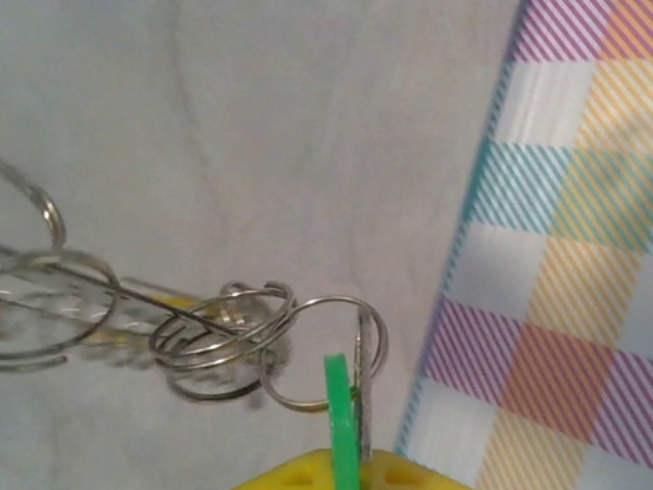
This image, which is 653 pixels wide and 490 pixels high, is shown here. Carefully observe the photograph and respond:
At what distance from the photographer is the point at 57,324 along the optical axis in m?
0.287

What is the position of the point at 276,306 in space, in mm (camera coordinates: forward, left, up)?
(396, 37, -45)

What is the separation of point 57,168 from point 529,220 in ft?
1.396

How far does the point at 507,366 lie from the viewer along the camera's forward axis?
0.522m

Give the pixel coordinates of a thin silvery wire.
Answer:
(141, 303)

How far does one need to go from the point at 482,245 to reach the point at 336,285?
0.663 ft

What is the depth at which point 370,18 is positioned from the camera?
1.339ft

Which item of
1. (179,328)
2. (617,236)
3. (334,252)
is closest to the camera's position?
(179,328)

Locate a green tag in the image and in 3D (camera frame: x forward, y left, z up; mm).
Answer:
[341,421], at (62, -2, -20)

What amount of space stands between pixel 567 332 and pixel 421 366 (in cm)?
15.5

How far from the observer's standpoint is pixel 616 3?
521 mm

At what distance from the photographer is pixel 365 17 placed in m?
0.404

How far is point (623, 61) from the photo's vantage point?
1.661ft

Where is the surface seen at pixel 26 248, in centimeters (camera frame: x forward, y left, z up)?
(27.1, 14.7, -0.2)

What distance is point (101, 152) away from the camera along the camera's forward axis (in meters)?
0.289

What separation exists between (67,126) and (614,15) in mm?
498

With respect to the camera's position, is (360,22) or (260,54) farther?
(360,22)

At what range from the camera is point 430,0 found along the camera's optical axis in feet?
1.489

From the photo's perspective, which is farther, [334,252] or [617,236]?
[617,236]
